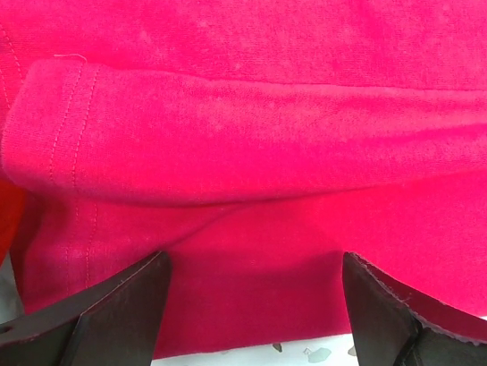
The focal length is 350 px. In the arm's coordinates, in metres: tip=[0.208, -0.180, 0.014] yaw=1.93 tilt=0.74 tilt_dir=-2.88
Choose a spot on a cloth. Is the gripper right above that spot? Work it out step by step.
Cloth: at (256, 133)
Spot straight below the gripper: (254, 261)
Offset right in the picture ≈ 0.000 m
Offset up in the picture ≈ 0.053 m
Picture right, in the arm's axes = (cos(yaw), sin(yaw)) = (cos(1.93), sin(1.93)) = (-0.352, 0.936)
Picture up, in the arm's axes = (-sin(yaw), cos(yaw)) = (-0.936, -0.352)
Move = offset right × picture right + offset up × picture up = 0.000 × (-0.352, 0.936) + 0.053 × (-0.936, -0.352) = (-0.050, -0.019) m
Goal = tip + move = (0.208, -0.180) + (-0.050, -0.019) = (0.158, -0.199) m
Distance to move = √((-0.050)² + (-0.019)²) = 0.053 m
Lined up (within 0.02 m)? 0.053 ≥ 0.02, so no
